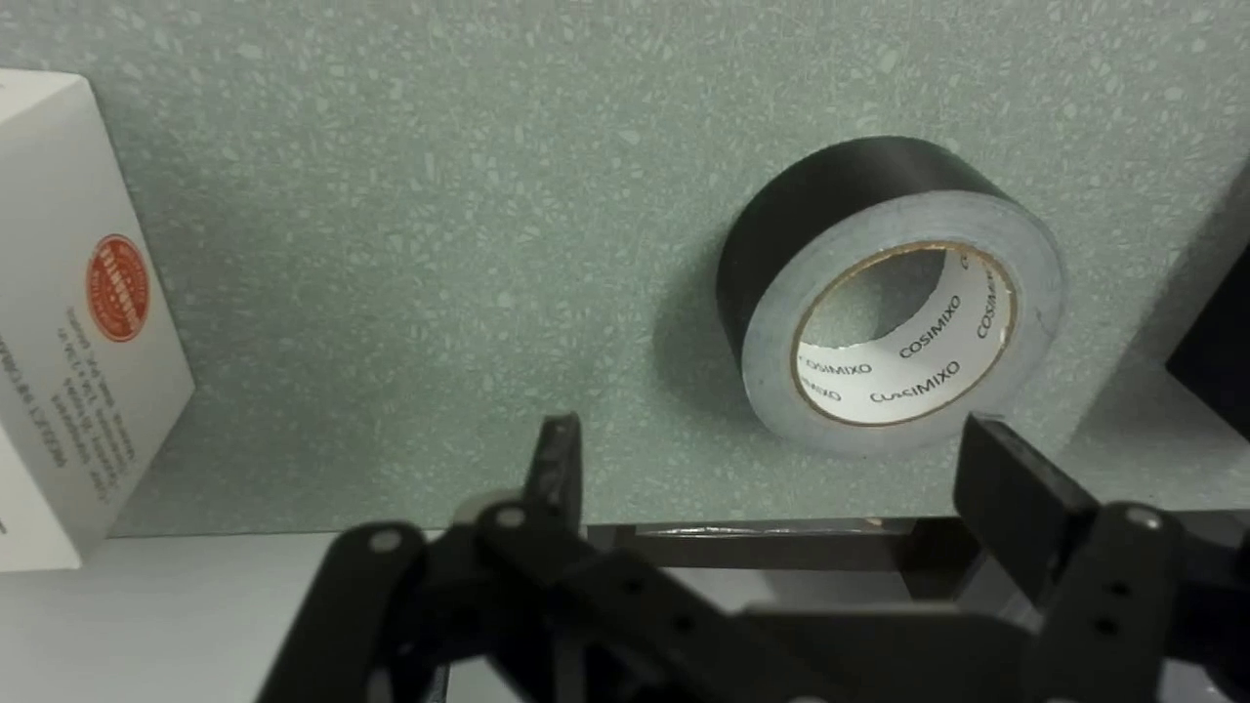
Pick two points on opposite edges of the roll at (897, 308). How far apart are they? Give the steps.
Real size ~ 12.4 cm
Opposite edges: (839, 143), (943, 437)
Size in pixels = sqrt((943 - 839)**2 + (437 - 143)**2) = 312 px
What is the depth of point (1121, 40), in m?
0.251
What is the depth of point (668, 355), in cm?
31.9
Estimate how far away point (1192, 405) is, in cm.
36.2
